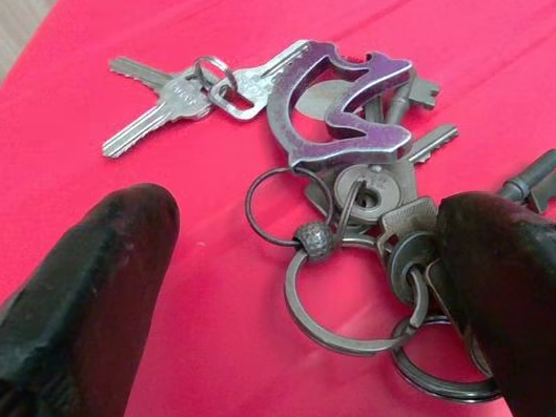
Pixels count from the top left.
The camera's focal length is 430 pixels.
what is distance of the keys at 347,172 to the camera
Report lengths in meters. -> 0.114
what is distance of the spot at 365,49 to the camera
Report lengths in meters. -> 0.149
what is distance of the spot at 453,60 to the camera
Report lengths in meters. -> 0.142
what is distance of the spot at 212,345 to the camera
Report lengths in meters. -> 0.101
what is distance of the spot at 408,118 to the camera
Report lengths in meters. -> 0.133
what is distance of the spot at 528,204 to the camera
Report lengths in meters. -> 0.111
